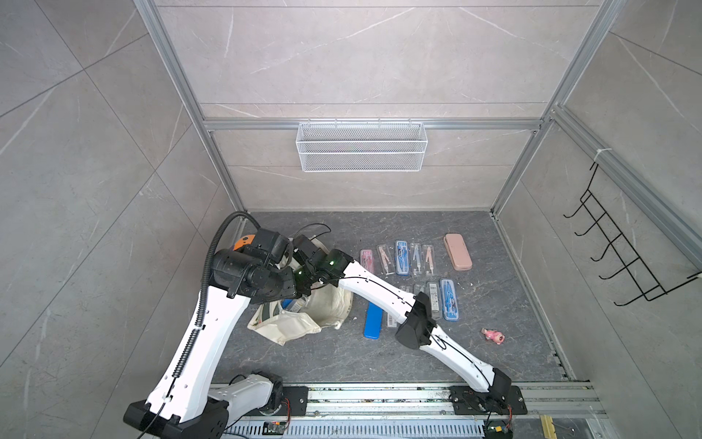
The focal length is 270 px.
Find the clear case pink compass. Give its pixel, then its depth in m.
(388, 265), 1.028 m
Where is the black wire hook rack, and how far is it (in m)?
(588, 202), 0.788 m
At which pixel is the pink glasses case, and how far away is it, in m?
(458, 251), 1.063 m
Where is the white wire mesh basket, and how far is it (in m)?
(315, 142), 0.925 m
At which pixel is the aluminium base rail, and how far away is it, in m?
(543, 401), 0.764 m
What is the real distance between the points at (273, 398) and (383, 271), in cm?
54.3
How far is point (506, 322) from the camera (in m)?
0.90
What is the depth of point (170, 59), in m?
0.77
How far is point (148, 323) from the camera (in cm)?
72.7
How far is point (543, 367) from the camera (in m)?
0.82
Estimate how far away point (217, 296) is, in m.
0.41
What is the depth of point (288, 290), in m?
0.59
